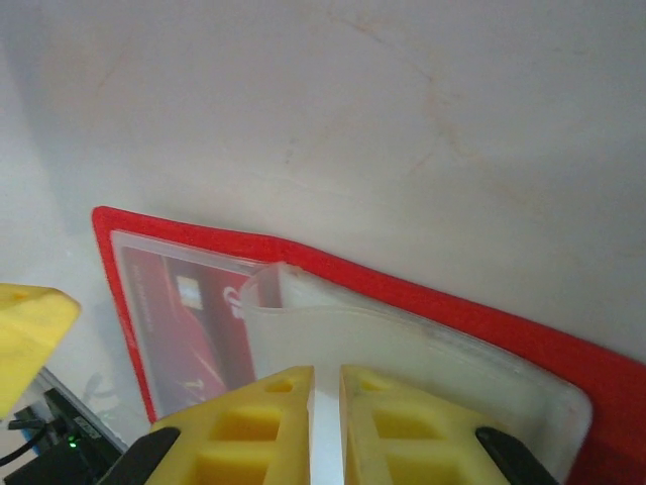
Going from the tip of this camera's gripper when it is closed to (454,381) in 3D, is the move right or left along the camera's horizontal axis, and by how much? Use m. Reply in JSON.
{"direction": "right", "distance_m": 0.027}

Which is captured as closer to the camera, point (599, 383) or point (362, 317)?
point (599, 383)

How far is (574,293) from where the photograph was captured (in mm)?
68

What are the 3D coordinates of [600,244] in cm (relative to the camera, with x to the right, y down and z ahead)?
(4.5, 0.0, 6.3)

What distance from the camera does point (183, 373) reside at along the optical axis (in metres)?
0.144

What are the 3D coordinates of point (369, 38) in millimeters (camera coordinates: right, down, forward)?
(9, -39, 75)

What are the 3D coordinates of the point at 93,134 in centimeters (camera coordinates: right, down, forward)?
(-9.3, -4.4, 16.0)

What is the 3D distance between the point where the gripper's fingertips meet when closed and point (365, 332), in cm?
1.5

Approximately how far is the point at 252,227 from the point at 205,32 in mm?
53

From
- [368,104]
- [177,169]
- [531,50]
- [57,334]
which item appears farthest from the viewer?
[57,334]

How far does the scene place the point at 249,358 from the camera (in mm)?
122

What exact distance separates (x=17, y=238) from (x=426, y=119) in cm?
33.4

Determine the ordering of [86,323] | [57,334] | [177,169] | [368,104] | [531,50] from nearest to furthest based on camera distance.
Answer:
[531,50] → [368,104] → [177,169] → [57,334] → [86,323]

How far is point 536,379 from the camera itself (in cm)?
7.2

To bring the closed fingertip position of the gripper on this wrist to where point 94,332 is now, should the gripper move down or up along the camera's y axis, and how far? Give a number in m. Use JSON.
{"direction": "down", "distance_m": 0.025}

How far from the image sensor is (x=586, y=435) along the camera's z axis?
2.76 inches

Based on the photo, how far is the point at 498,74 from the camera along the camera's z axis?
2.52 inches

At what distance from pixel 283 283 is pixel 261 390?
34 mm

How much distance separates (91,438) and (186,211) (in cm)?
33.1

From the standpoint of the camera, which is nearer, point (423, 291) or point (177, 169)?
point (423, 291)

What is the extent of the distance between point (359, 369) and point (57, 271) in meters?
0.252

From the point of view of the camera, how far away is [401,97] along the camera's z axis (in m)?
0.075

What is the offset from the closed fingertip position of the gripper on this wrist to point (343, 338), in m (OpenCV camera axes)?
(0.004, -0.010, 0.005)

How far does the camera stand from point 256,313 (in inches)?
4.38

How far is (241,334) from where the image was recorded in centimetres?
12.1

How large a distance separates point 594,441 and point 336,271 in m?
0.060
